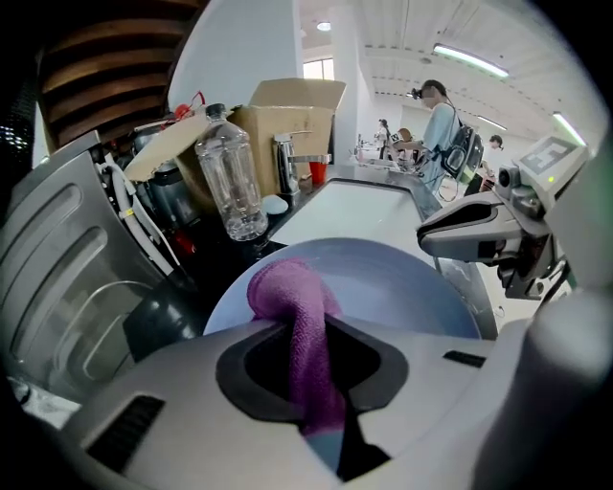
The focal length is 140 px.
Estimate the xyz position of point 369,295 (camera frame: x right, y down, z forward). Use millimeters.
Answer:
(72, 59, 159)

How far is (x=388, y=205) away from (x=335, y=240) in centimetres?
29.3

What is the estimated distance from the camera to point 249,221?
24.4 centimetres

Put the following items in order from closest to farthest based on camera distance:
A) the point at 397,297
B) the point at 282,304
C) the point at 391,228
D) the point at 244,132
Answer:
the point at 282,304
the point at 397,297
the point at 244,132
the point at 391,228

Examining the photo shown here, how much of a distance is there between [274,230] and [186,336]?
9.04 inches

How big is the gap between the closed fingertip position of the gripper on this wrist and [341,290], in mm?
68

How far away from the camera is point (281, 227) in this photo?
30.8 centimetres

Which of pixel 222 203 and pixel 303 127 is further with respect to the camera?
pixel 303 127

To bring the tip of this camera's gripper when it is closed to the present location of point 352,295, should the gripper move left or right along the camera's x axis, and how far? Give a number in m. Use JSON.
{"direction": "right", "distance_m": 0.045}

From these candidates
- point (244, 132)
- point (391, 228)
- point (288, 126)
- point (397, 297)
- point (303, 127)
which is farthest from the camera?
point (303, 127)

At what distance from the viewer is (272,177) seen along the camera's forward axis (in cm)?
39.8

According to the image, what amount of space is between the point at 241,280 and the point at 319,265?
0.096 metres

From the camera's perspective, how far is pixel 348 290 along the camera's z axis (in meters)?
0.168

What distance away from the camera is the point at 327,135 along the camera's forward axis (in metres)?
0.579

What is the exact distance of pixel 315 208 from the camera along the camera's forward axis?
380 mm

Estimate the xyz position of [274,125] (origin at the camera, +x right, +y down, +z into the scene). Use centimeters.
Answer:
(-8.8, -31.4, 31.0)

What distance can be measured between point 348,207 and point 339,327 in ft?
1.141

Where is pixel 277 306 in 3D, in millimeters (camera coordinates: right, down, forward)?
(-22, 44, 99)

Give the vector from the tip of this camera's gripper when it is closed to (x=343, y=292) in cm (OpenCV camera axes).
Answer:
(3.4, 0.3, 5.7)

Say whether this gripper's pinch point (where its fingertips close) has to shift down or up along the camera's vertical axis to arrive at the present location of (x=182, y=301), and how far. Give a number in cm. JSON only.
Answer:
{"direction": "down", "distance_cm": 3.0}

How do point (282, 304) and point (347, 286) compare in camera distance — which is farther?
point (347, 286)

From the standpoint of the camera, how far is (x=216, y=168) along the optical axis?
6.75 inches

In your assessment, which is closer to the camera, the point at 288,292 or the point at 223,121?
the point at 288,292

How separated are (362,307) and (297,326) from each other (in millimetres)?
100

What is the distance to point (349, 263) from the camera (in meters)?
0.184

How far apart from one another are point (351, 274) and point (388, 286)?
0.047 m

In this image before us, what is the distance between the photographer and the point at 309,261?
0.607 ft
